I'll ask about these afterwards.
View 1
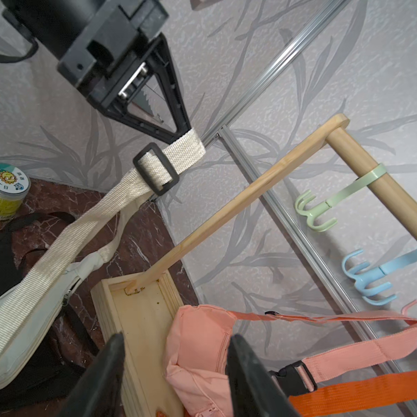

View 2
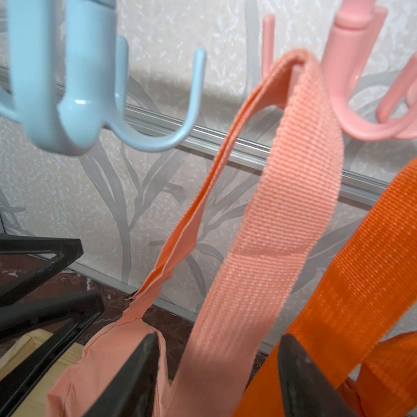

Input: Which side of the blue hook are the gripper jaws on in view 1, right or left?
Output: left
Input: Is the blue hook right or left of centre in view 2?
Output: left
